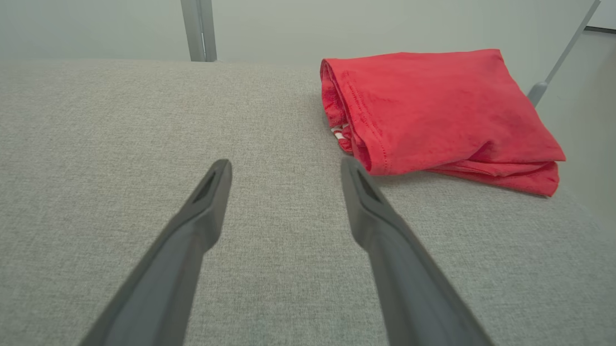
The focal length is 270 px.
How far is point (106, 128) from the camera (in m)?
0.275
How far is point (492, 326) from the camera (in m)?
0.165
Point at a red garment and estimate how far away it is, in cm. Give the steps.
Pixel: (430, 112)
Edges: (322, 98), (543, 125)
Size in the image = sqrt((543 - 322)^2 + (125 - 98)^2) = 223 px
True size ≈ 20.4 cm
Depth = focal length * true size / size in the image = 270 * 20.4 / 223 = 24.7 cm
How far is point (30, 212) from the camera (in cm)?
20.1
